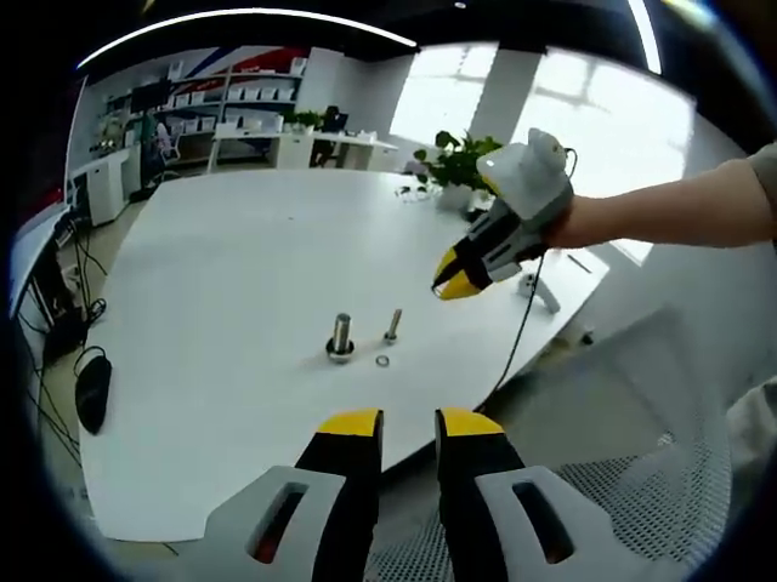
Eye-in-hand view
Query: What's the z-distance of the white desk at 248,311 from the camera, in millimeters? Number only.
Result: 335
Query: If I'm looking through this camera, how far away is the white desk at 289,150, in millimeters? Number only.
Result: 2500
